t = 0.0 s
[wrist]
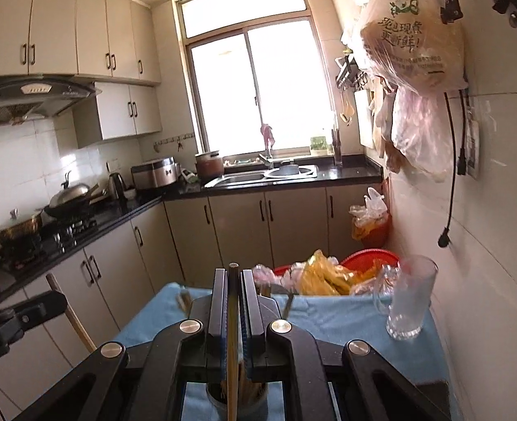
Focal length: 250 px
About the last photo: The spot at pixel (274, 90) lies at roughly 6.2 feet from the camera.
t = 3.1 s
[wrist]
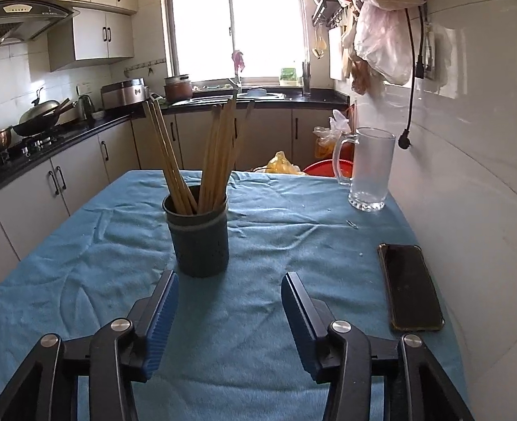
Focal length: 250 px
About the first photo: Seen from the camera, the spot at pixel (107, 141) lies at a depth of 5.3 feet.
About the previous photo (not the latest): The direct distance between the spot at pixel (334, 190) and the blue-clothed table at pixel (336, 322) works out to 3.3 feet.
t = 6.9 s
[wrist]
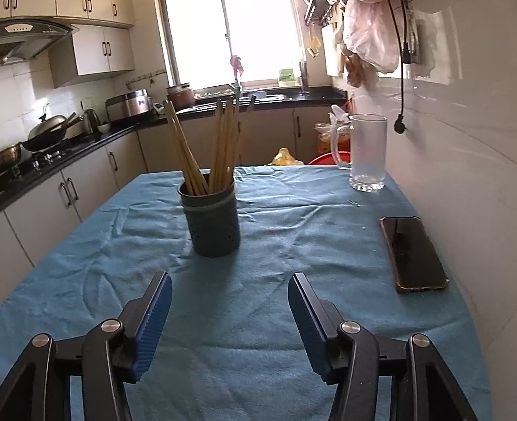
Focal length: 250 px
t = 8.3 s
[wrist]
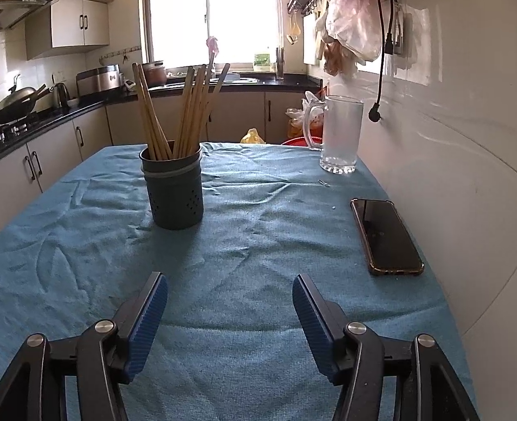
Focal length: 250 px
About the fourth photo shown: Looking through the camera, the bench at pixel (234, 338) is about 0.7 feet away.
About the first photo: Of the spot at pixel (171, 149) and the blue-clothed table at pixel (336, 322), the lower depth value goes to the blue-clothed table at pixel (336, 322).
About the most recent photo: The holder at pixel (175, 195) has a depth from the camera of 1.0 feet.
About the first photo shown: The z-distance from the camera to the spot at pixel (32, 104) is 2.7 feet.
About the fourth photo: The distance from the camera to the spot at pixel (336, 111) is 1.5 feet.
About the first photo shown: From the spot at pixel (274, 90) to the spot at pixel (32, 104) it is 5.7 feet.
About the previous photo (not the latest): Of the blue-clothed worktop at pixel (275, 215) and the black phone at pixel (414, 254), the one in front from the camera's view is the black phone.
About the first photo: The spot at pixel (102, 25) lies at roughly 3.8 feet from the camera.
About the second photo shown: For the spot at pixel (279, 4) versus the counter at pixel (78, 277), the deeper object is the spot at pixel (279, 4).
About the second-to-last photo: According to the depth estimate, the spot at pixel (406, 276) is 0.9 feet from the camera.
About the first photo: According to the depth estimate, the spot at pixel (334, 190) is 4.6 feet from the camera.
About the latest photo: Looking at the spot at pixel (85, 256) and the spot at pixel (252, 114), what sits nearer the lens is the spot at pixel (85, 256).
